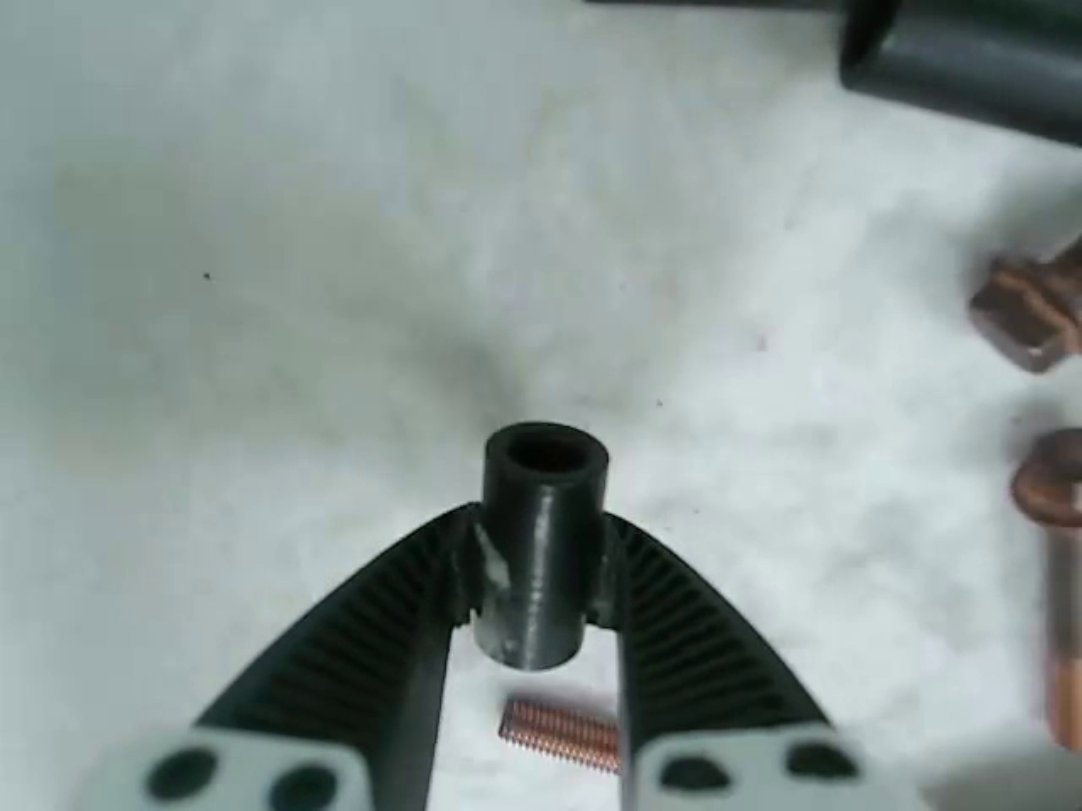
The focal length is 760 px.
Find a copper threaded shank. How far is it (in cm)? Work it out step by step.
Location: (558, 729)
Endpoints: (556, 756), (572, 705)
Size in pixels = √((572 - 556)² + (756 - 705)²) = 53 px
Actual size ≈ 1.0 cm
Depth = focal length · actual size / size in pixels = 760 · 1.0 / 53 = 14.3 cm
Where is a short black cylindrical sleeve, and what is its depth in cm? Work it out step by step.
Location: (541, 490)
Endpoints: (526, 670), (550, 424)
Size in pixels = √((550 - 526)² + (670 - 424)²) = 247 px
Actual size ≈ 3.6 cm
Depth = focal length · actual size / size in pixels = 760 · 3.6 / 247 = 11.1 cm
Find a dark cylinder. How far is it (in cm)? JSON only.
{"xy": [964, 59], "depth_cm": 8.4}
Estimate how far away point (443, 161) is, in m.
0.108
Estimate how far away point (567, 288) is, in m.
0.115
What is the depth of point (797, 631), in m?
0.142
